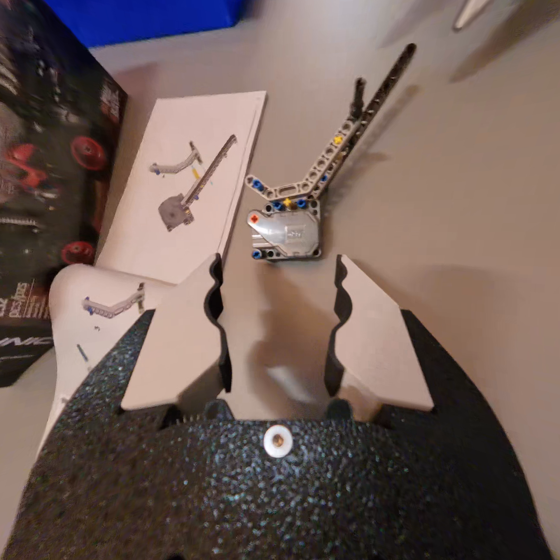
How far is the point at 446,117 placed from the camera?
6.93 inches

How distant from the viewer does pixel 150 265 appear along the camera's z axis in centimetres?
20.8

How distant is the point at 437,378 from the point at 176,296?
0.314ft

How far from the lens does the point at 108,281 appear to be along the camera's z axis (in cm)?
18.0

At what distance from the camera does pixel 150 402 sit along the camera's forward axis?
0.06 metres

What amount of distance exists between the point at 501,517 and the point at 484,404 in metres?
0.02

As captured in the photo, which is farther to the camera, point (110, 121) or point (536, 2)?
point (110, 121)

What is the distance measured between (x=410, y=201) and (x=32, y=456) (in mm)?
367

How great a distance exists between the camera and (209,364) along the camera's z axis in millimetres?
70

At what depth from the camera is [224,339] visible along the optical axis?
7.9cm

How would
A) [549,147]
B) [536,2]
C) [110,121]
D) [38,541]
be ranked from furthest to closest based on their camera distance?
[110,121] > [536,2] > [549,147] > [38,541]

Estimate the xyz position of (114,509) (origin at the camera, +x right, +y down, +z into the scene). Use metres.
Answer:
(-0.029, 0.040, 0.041)

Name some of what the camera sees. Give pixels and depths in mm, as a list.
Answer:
- black lego box (45, 181): 190 mm
- curled page (91, 303): 172 mm
- grey motor block (285, 233): 158 mm
- bent grey beam (305, 189): 150 mm
- long black beam (385, 87): 158 mm
- open instruction booklet (187, 187): 219 mm

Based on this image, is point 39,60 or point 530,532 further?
point 39,60

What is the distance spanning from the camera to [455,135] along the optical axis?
0.17 meters

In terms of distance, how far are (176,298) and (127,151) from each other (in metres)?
0.24

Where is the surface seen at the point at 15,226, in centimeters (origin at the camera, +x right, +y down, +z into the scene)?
(-19.4, -3.9, 17.2)

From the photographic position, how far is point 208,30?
0.856 feet
